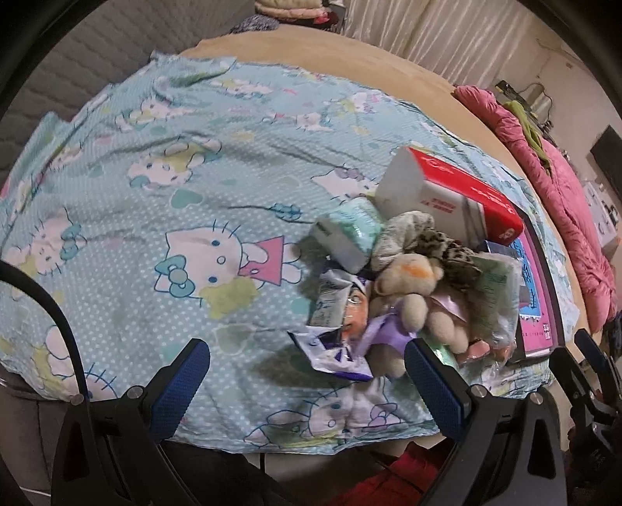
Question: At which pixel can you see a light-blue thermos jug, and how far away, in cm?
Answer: no light-blue thermos jug in view

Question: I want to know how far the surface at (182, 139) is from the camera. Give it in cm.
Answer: 22.9

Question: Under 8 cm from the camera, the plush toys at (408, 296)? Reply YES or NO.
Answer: NO

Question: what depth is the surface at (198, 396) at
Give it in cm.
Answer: 14.3

